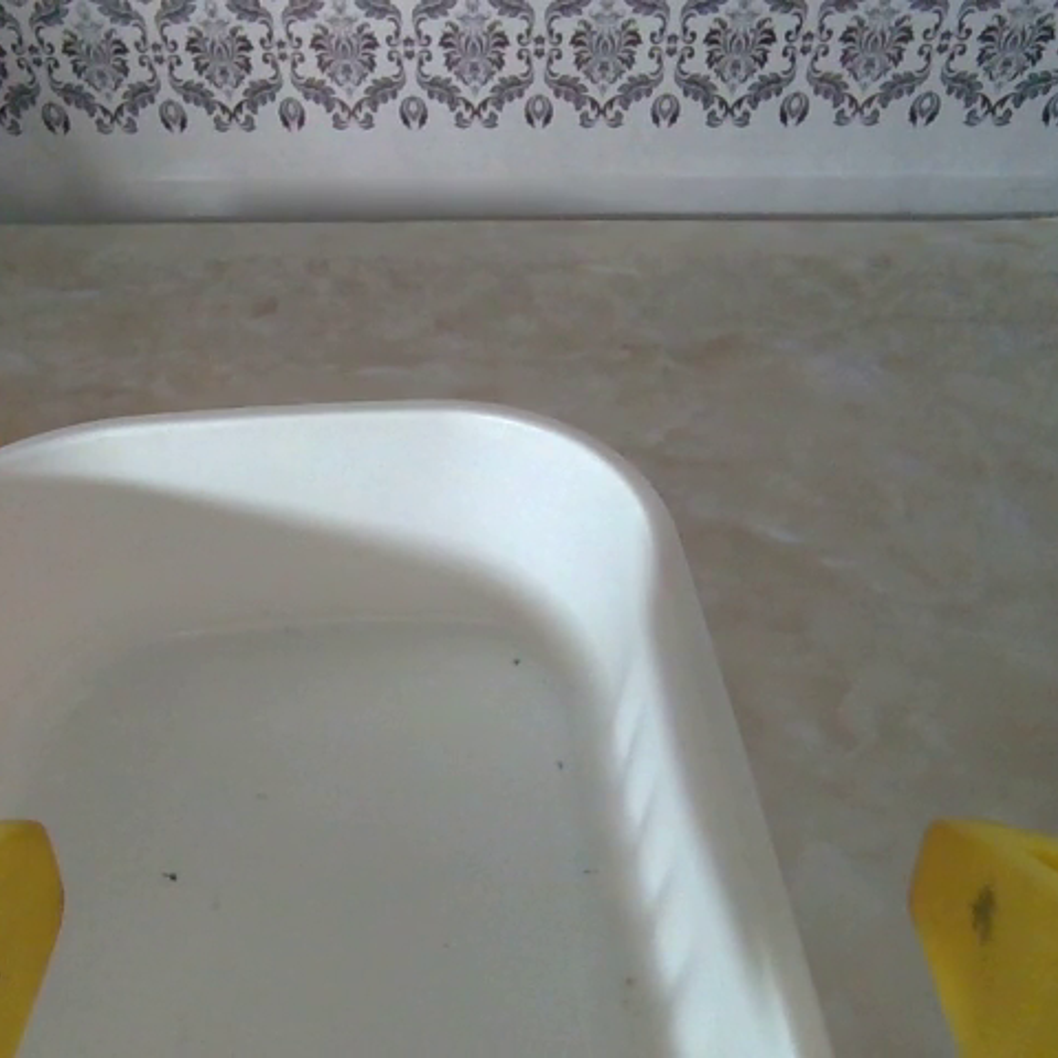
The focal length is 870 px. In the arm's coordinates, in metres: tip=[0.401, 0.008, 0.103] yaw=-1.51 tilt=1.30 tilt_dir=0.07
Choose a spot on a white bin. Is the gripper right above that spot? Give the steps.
White bin: pixel (437, 419)
Spot straight below the gripper: below the picture
Offset right in the picture ≈ -0.011 m
Offset up in the picture ≈ 0.118 m
Picture right, in the arm's axes = (cos(yaw), sin(yaw)) = (cos(-1.51), sin(-1.51)) = (0.061, -0.998)
Picture up, in the arm's axes = (-sin(yaw), cos(yaw)) = (0.998, 0.061)
Move = offset right × picture right + offset up × picture up = -0.011 × (0.061, -0.998) + 0.118 × (0.998, 0.061) = (0.117, 0.018) m
Goal = tip + move = (0.401, 0.008) + (0.117, 0.018) = (0.518, 0.026) m
Distance to move = √(0.117² + 0.018²) = 0.118 m
Lined up (within 0.02 m)? 0.118 ≥ 0.02, so no
